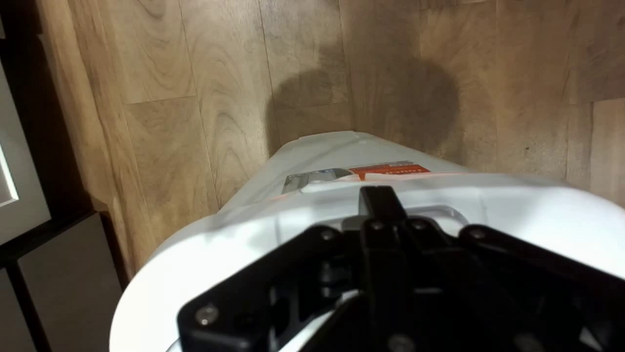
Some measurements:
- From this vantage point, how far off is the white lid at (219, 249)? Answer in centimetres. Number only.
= 17.6
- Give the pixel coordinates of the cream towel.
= no cream towel in this image
